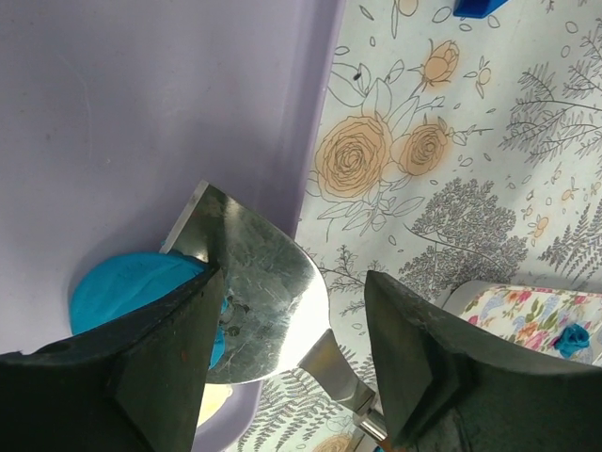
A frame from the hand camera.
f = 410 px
(1) my fingertips and the lavender tray @ (82, 113), less than 5 centimetres apart? Write 1 for yes and 0 for no.
Solution: 0
(2) does the dumpling wrapper @ (119, 292) fall within 3.7 centimetres of gripper tips
Write 1 for yes and 0 for no.
Solution: 0
(3) Distance of the spatula @ (265, 282) from the lens? I need it in centimeters. Digits only.
Solution: 15.3
